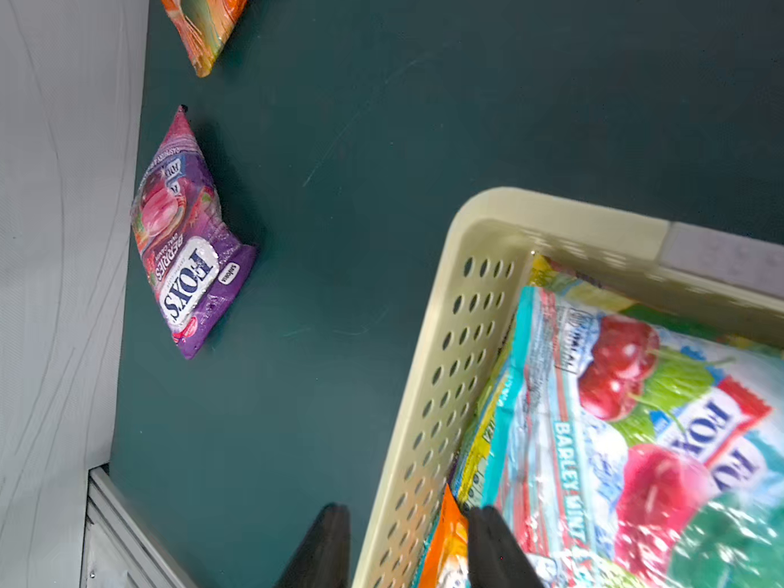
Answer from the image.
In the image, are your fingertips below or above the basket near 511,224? The fingertips appear below the basket near 511,224 in the image.
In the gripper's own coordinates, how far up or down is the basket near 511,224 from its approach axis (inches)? Move the gripper 2.1 inches up.
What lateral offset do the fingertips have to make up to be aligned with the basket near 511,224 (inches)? 1.5 inches right, more or less.
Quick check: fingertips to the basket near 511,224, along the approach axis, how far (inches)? About 2.8 inches, forward only.
